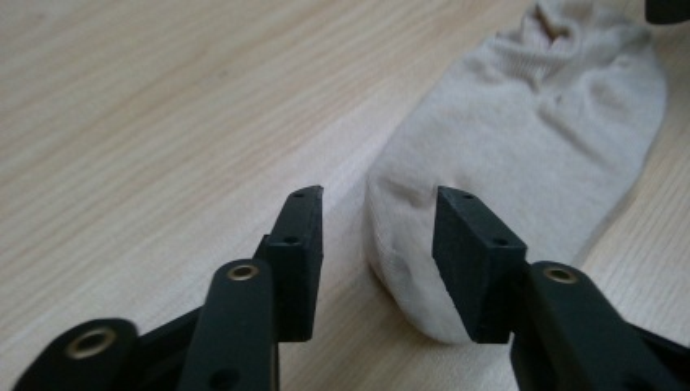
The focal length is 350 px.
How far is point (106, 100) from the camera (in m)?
0.17
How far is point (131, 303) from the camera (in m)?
0.12
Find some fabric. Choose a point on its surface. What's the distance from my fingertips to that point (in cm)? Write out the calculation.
Where the fingertips would meet: pixel (375, 219), depth ≈ 11.4 cm
Fabric: pixel (528, 132), depth ≈ 14.3 cm
Forward = object depth − fingertip depth = 14.3 − 11.4 = 2.9 cm
Right of the fingertips ≈ 6.4 cm
Down from the fingertips ≈ -3.3 cm
Straight-line distance = √(forward² + right² + down²) = √(2.9² + 6.4² + (-3.3)²) = 7.8 cm
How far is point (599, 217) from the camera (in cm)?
12.9
